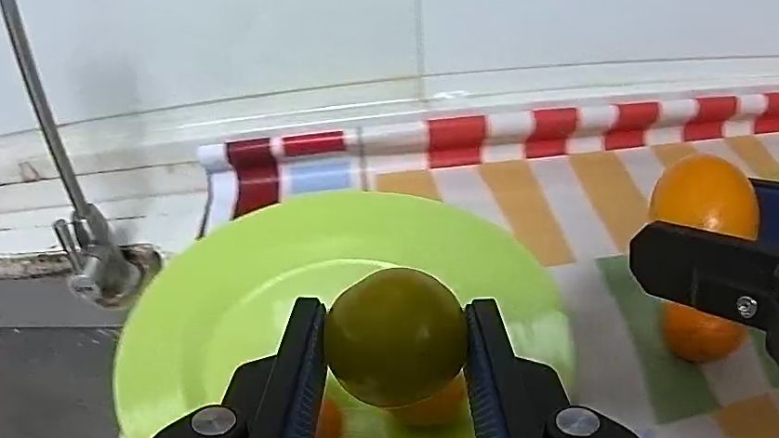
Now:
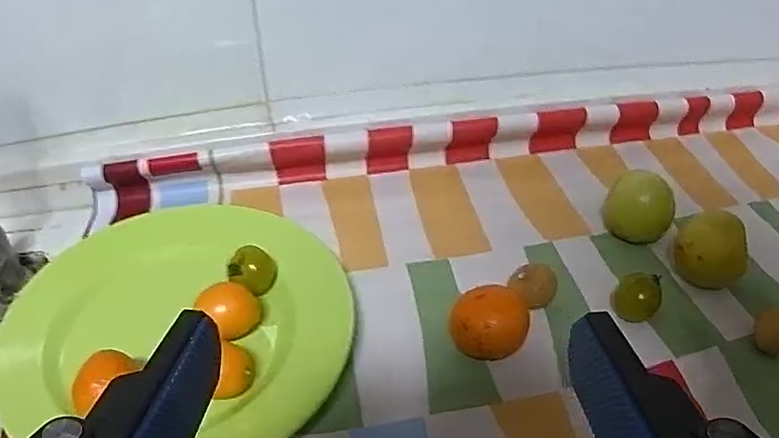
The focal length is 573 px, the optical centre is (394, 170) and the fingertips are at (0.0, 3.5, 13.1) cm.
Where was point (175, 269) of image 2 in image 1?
[348, 264]
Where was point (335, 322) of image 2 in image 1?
[550, 326]
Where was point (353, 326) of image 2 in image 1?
[567, 329]
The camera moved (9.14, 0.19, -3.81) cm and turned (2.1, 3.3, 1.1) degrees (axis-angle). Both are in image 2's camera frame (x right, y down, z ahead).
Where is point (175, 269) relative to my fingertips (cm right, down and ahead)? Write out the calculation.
Same point in image 1: (348, 264)
Lens distortion: too large to triangulate
Depth ≈ 35.0 cm
Right of the camera ≈ -14.3 cm
Down from the camera ≈ 6.4 cm
Offset = (right, down, depth) − fingertips = (-14.3, 6.4, 35.0) − (0.0, 3.5, 13.1) = (-14.3, 2.9, 21.9) cm
Between the fingers? no
